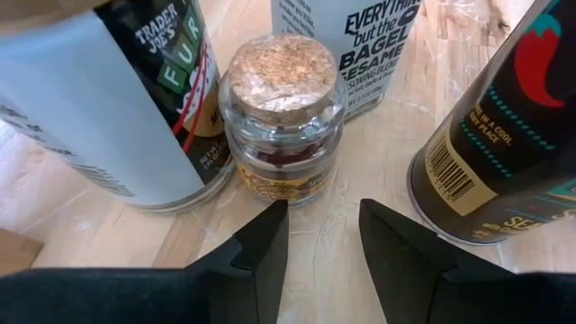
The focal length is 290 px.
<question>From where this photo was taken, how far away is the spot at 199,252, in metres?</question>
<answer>0.125</answer>
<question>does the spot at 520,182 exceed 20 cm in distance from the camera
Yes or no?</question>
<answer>No.</answer>
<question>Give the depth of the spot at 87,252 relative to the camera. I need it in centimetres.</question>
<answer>12.3</answer>
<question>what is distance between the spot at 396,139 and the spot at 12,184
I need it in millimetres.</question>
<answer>193</answer>
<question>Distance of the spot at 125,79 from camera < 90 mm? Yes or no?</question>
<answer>Yes.</answer>
